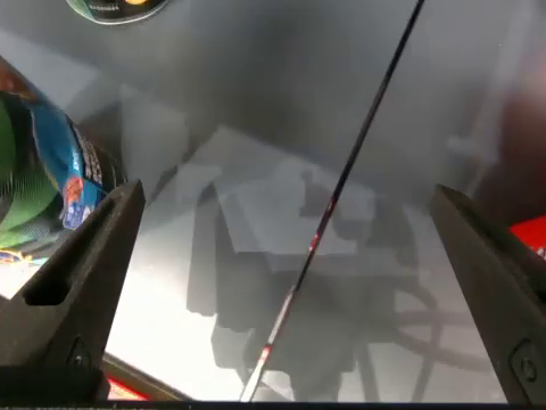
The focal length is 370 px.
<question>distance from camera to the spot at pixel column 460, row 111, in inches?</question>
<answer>7.8 inches</answer>
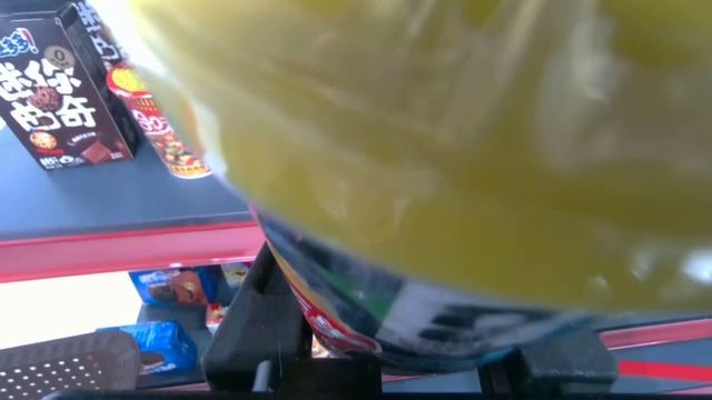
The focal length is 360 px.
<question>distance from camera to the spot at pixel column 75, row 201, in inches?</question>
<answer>13.8 inches</answer>
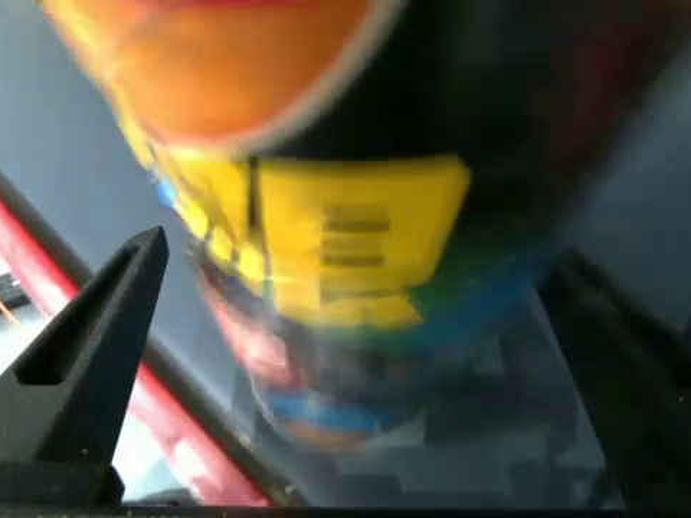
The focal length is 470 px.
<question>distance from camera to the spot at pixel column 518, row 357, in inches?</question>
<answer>6.6 inches</answer>
